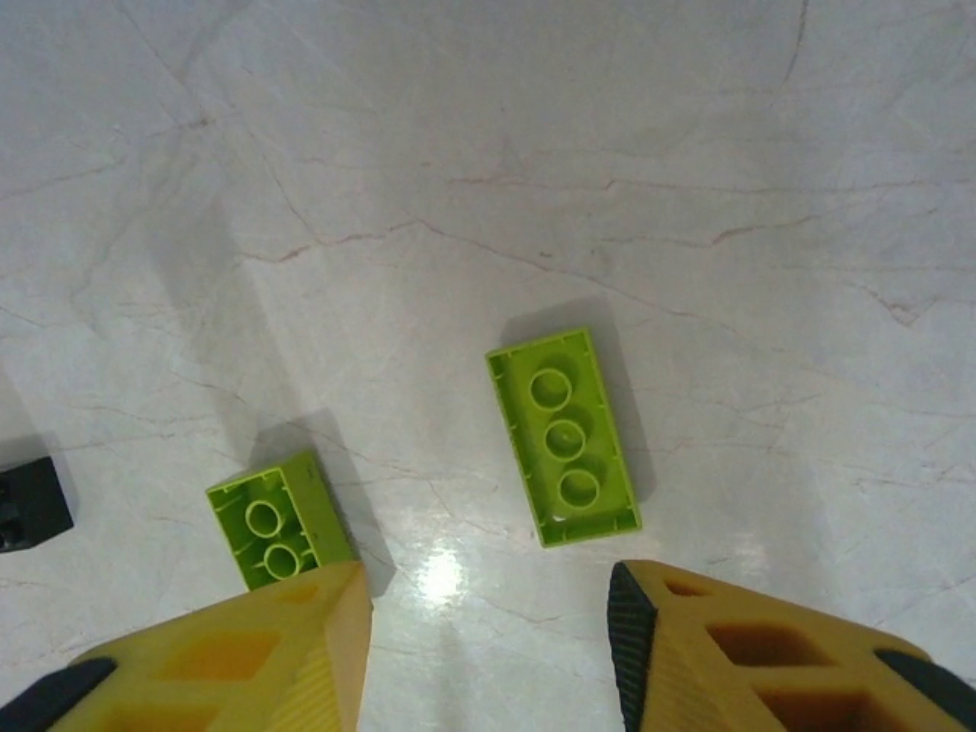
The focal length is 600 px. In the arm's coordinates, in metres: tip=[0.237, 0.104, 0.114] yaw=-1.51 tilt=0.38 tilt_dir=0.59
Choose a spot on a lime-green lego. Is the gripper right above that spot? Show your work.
Lime-green lego: at (546, 380)
Where the gripper would land: (548, 441)
Gap right in the picture ~ -0.001 m
Gap up in the picture ~ 0.019 m
Picture right, in the arm's axes = (cos(yaw), sin(yaw)) = (cos(-1.51), sin(-1.51)) = (0.061, -0.998)
Picture up, in the arm's axes = (-sin(yaw), cos(yaw)) = (0.998, 0.061)
Move = gap right * picture right + gap up * picture up = -0.001 * (0.061, -0.998) + 0.019 * (0.998, 0.061) = (0.019, 0.002) m
Target = tip + move = (0.237, 0.104) + (0.019, 0.002) = (0.256, 0.106) m
Length of the move = sqrt(0.019**2 + 0.002**2) = 0.019 m
Lined up (within 0.02 m)? 0.019 < 0.02, so yes
